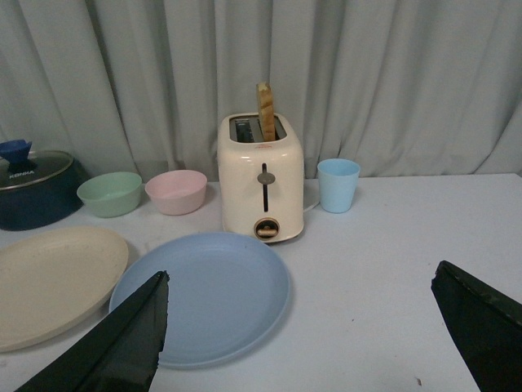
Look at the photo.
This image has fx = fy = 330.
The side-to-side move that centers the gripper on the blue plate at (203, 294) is 87 mm left.
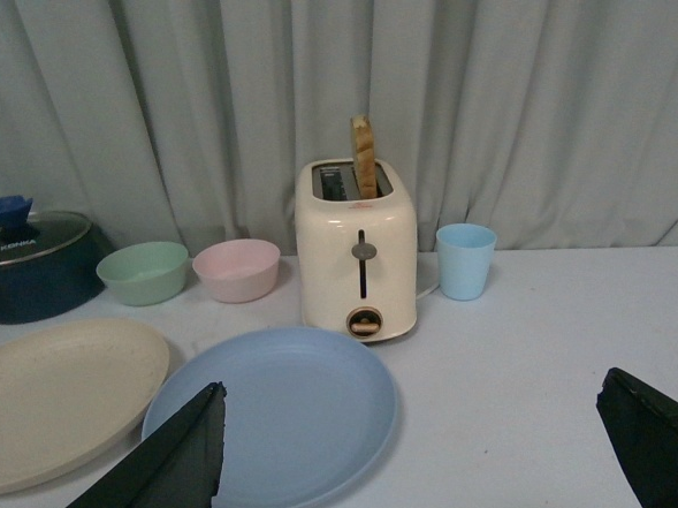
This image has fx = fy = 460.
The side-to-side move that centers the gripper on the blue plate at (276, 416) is 85 mm left.
